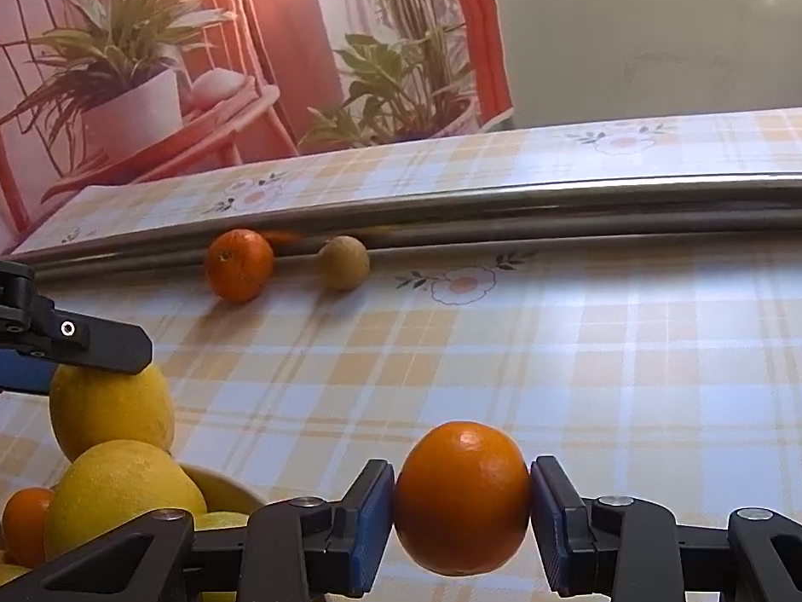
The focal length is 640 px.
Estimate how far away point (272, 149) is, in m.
0.893
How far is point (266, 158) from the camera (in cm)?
88.6
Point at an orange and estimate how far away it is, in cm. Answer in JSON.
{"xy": [463, 500], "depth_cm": 12.7}
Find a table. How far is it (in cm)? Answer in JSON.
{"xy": [747, 393], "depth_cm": 21.1}
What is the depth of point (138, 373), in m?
0.222
